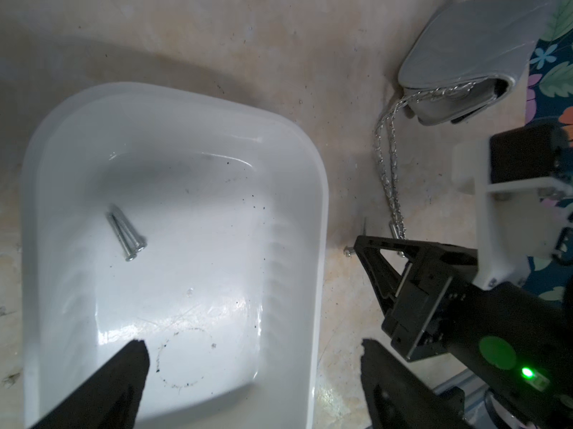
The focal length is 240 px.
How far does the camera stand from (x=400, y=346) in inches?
6.48

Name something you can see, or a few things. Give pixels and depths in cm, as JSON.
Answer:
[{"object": "white storage box", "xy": [184, 97], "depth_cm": 12.3}, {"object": "silver purse", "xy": [465, 56], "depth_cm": 24.3}]

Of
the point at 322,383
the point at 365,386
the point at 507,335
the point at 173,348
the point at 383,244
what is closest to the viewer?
the point at 365,386

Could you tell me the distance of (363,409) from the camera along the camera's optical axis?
11.77 inches

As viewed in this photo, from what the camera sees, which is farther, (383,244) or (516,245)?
(383,244)

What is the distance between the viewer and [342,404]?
281 millimetres

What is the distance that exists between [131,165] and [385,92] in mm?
268

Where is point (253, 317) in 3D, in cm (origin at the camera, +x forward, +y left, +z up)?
(21.6, 3.2, -8.8)

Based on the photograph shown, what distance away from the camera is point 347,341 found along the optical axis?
278 millimetres

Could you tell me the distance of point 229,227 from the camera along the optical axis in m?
0.200

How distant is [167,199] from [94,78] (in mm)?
88

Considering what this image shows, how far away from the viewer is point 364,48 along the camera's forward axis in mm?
264

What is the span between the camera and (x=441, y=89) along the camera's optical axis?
24.9 cm

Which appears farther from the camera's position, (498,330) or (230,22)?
(230,22)

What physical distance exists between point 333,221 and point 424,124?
0.152 metres

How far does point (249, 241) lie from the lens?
0.210 metres

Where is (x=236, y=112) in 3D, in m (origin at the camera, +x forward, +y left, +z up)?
(0.135, 0.029, 0.055)

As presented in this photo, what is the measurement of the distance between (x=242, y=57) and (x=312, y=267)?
0.558 ft
